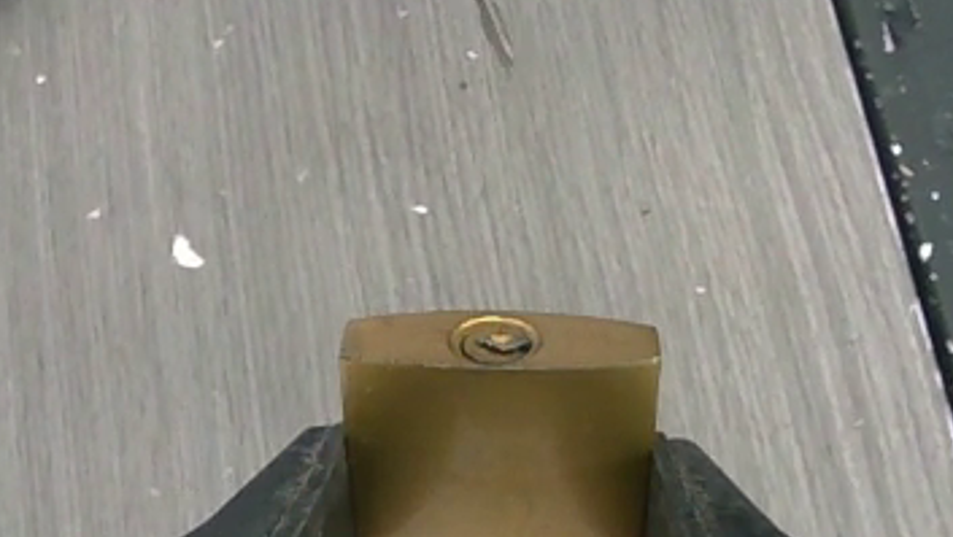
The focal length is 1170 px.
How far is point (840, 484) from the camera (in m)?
0.30
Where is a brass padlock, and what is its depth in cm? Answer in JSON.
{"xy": [500, 398], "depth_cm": 13.1}
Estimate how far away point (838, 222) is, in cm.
32.0
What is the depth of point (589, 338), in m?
0.14
